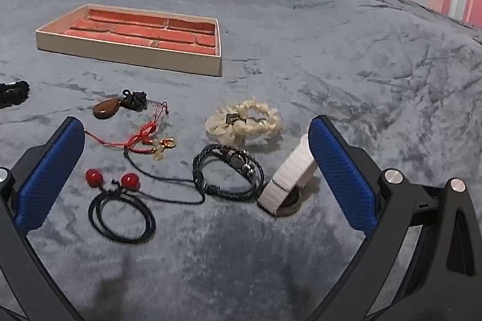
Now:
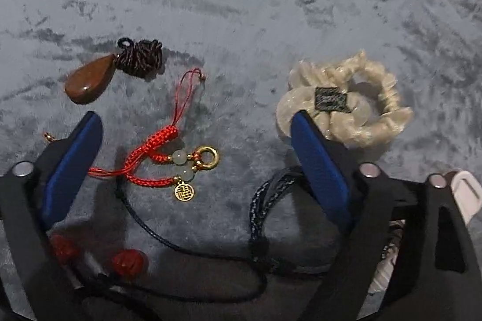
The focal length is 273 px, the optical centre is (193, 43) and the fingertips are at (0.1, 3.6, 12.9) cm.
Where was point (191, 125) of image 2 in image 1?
[161, 130]
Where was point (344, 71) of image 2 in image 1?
[242, 106]
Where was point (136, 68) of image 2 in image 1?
[133, 104]
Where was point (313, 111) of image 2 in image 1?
[225, 124]
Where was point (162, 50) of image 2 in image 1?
[146, 98]
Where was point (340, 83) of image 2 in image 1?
[240, 112]
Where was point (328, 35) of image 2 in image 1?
[242, 97]
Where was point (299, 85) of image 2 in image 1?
[217, 113]
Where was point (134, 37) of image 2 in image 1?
[130, 90]
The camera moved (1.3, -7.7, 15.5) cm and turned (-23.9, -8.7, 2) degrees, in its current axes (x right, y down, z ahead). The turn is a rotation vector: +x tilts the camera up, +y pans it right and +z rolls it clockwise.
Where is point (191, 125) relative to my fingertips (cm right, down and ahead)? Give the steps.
Same point in image 1: (161, 130)
Lens distortion: small
Without the rotation = (161, 130) rotated by (23.9, 8.7, -2) degrees = (205, 13)
Disparity in y = 13 - 125 = -112 px
Pixels from centre = 13 - 43 = -30 px
Depth = (focal length · move down - pixels from centre · move ahead) / disparity = (273 · (-7.7) - (-30) · 15.5) / (-112) = (-2102.1 - (-465)) / (-112) = -1637.1 / (-112) = 14.6 cm
Right of the camera ≈ -0.1 cm
Down from the camera ≈ 4.6 cm
Offset = (right, down, depth) - fingertips = (-0.1, 4.6, 14.6) - (0.1, 3.6, 12.9) = (-0.2, 1.0, 1.7) cm
Between the fingers? maybe
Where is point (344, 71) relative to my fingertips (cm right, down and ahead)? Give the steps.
Same point in image 1: (242, 106)
Lens distortion: significant, but it mostly cancels in the depth
Without the rotation = (242, 106) rotated by (23.9, 8.7, -2) degrees = (287, -12)
Disparity in y = -12 - 71 = -83 px
Pixels from centre = -12 - 43 = -55 px
Depth = (focal length · move down - pixels from centre · move ahead) / disparity = (273 · (-7.7) - (-55) · 15.5) / (-83) = (-2102.1 - (-852.5)) / (-83) = -1249.6 / (-83) = 15.1 cm
Right of the camera ≈ 9.4 cm
Down from the camera ≈ 1.8 cm
Offset = (right, down, depth) - fingertips = (9.4, 1.8, 15.1) - (0.1, 3.6, 12.9) = (9.3, -1.8, 2.2) cm
Between the fingers? no
